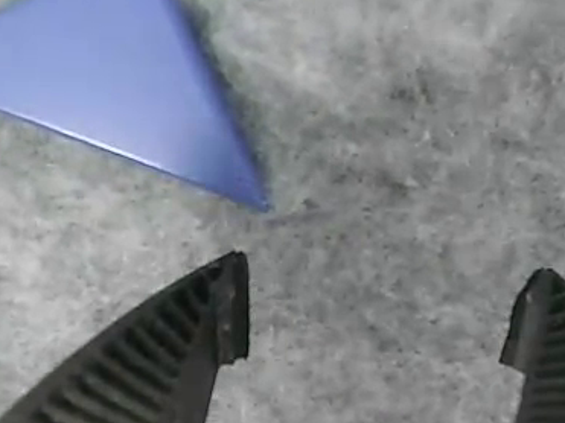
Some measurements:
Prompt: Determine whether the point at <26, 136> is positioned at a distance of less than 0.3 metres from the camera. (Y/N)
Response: Y

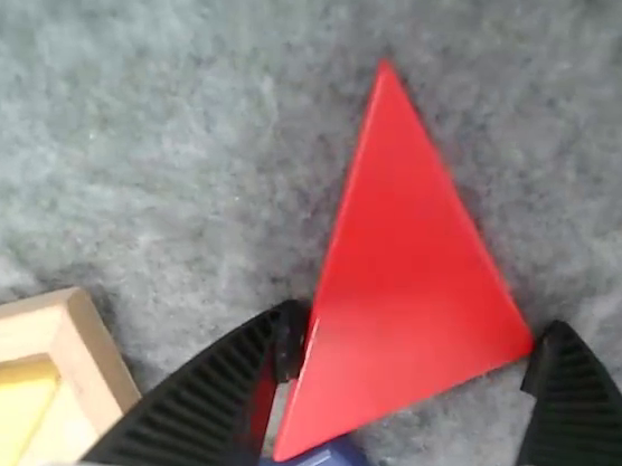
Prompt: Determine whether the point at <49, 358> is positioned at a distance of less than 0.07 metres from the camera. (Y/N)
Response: N

